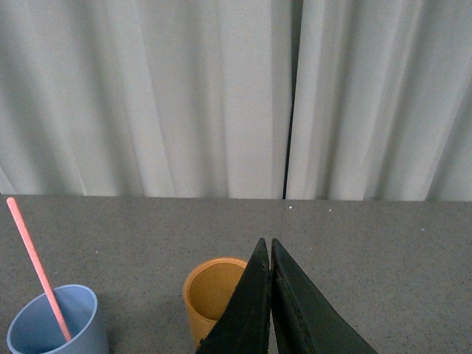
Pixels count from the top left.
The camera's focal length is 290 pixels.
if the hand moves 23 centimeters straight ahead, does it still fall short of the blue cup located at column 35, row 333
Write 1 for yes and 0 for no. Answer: 0
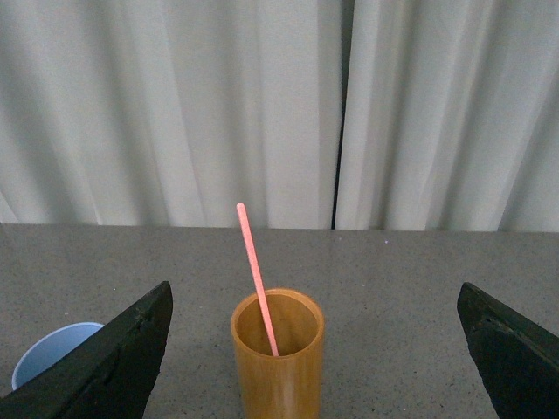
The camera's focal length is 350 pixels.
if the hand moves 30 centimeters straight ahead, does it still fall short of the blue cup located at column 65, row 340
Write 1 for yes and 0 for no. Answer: 0
